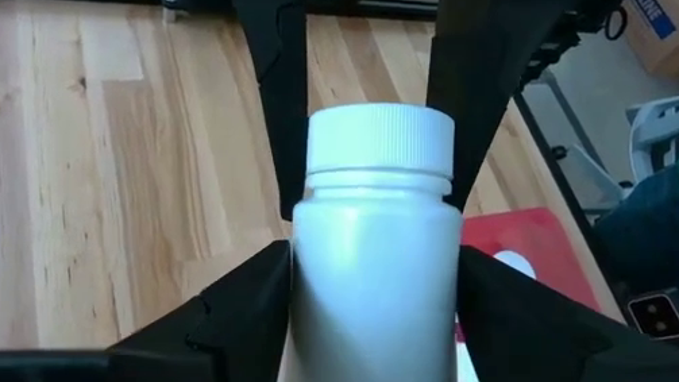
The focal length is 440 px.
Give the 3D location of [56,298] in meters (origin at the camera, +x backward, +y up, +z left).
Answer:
(-0.288, -0.072, 0.189)

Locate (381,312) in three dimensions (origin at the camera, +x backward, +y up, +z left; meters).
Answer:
(-0.090, -0.025, -0.009)

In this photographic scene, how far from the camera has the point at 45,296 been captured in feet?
0.94

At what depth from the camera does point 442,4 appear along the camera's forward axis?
0.13 metres

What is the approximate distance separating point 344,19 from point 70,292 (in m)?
0.41

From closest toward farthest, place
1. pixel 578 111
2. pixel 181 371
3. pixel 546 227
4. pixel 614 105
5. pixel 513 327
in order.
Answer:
pixel 181 371
pixel 513 327
pixel 546 227
pixel 578 111
pixel 614 105

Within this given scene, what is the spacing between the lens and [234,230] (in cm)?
35.7

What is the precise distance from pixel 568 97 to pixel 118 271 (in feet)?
8.51

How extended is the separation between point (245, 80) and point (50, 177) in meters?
0.19

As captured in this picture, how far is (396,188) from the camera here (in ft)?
0.30

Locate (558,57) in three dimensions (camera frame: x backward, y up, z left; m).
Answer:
(-0.739, 0.227, -0.372)

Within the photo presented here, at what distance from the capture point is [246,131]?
0.40 meters

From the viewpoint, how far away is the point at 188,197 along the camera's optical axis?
1.160 feet

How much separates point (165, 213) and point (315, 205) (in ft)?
0.92

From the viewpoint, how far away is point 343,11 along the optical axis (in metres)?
0.52

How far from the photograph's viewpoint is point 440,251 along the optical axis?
3.69 inches

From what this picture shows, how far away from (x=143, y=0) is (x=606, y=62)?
308.7 cm

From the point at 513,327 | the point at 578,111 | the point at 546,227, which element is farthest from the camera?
the point at 578,111

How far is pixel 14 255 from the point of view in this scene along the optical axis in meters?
0.29

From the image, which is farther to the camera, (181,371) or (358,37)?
(358,37)

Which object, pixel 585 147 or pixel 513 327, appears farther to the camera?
pixel 585 147

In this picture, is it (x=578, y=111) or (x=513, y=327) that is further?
(x=578, y=111)

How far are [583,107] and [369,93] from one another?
2.37 meters
